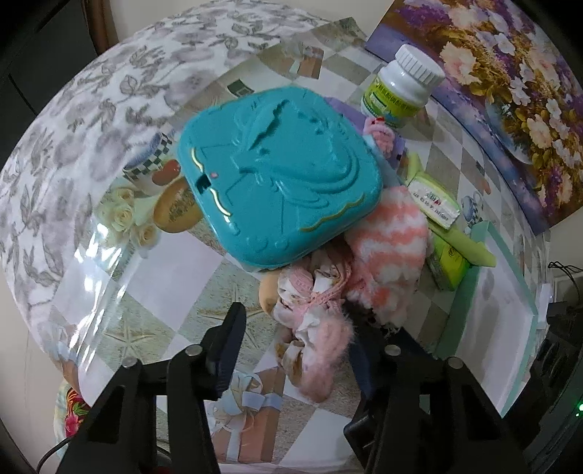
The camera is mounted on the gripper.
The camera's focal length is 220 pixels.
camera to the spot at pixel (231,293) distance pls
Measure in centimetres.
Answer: 15 centimetres.
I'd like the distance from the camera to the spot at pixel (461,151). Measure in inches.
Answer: 10 inches.
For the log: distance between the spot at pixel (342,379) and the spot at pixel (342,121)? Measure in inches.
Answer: 7 inches.
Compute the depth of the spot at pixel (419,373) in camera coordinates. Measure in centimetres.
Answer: 6 centimetres.
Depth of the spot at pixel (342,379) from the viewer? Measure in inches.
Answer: 6 inches.
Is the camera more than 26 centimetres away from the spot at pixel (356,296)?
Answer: No.
